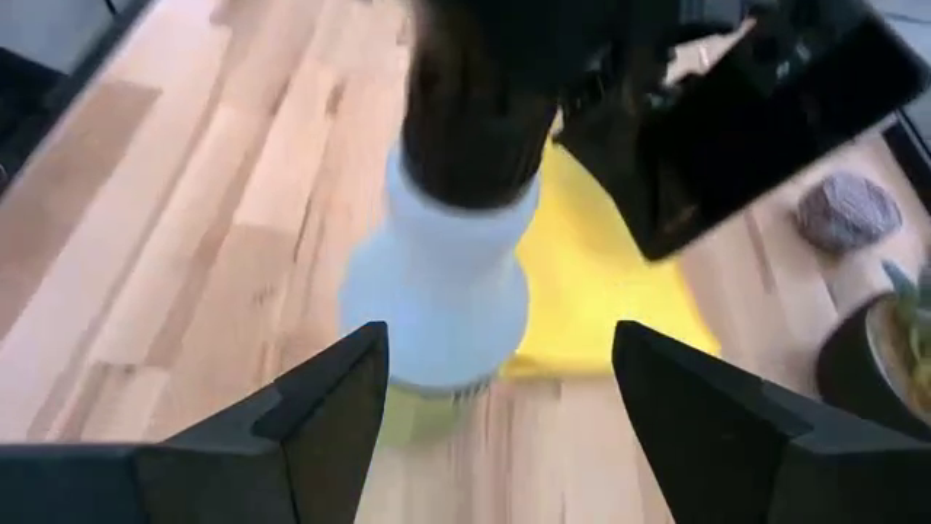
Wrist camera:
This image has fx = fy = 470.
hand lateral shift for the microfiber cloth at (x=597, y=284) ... right 8 cm
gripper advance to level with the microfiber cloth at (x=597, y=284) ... 21 cm
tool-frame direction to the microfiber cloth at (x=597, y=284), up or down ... down
